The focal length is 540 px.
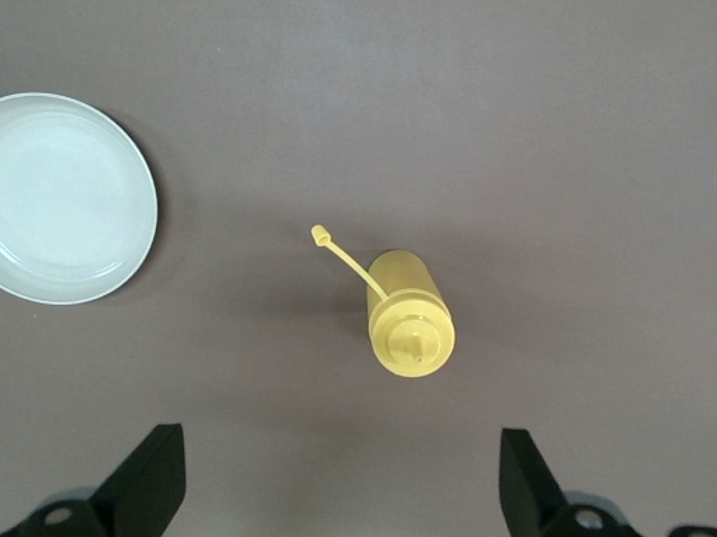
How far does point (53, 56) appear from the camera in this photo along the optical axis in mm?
500

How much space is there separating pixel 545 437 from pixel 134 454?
556 millimetres

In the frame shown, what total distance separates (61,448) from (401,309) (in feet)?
1.45

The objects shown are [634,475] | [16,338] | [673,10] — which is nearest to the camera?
[673,10]

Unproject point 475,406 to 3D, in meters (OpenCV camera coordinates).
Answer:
(0.129, 0.152, 0.592)

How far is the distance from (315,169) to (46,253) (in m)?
0.28

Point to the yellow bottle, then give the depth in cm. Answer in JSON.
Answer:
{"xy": [407, 317], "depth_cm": 39.0}

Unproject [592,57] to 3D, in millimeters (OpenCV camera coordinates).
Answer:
(226, -204, 500)

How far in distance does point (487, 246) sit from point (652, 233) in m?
0.17

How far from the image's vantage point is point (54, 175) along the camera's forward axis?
522 millimetres

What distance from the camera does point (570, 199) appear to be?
53.5cm

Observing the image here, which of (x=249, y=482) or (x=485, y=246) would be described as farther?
(x=249, y=482)

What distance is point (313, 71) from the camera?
504 mm

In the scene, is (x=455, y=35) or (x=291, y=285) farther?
(x=291, y=285)

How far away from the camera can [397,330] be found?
15.29 inches

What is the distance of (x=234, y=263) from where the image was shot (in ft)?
1.80

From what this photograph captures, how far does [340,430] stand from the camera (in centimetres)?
59.8

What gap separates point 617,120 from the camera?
0.52m
